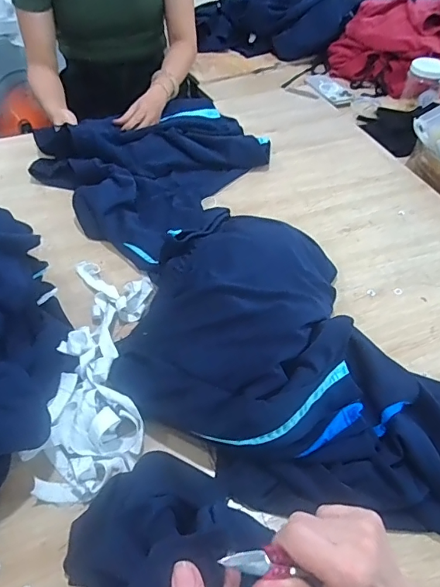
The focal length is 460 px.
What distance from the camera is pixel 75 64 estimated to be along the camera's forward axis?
4.081 ft

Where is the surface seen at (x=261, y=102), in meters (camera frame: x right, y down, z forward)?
(0.103, -0.471, 1.142)

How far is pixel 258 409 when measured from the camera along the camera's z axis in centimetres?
50.2

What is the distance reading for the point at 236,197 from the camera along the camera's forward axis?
0.910 meters

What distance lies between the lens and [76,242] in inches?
32.57

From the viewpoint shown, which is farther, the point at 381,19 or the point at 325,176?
the point at 381,19

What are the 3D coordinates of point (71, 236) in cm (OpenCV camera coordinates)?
(-26.9, -10.2, 83.6)

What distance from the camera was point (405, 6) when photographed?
4.062 ft

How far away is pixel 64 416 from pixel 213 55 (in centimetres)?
126.7

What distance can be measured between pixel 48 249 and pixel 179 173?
302 mm

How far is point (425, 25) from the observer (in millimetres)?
1234

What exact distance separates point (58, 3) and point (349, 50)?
2.516ft

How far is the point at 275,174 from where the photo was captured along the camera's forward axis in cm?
96.5

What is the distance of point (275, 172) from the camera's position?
96.7 cm

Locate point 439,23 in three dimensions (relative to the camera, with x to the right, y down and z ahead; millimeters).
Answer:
(587, -721, 1227)

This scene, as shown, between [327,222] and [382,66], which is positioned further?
[382,66]

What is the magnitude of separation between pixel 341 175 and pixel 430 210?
202 mm

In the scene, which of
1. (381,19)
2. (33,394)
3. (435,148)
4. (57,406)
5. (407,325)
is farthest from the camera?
(381,19)

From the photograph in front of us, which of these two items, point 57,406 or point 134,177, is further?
point 134,177

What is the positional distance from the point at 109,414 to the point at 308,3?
4.342 ft

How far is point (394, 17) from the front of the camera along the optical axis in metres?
1.240

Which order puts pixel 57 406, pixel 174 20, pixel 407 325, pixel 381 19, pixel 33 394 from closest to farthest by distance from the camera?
pixel 33 394 < pixel 57 406 < pixel 407 325 < pixel 174 20 < pixel 381 19
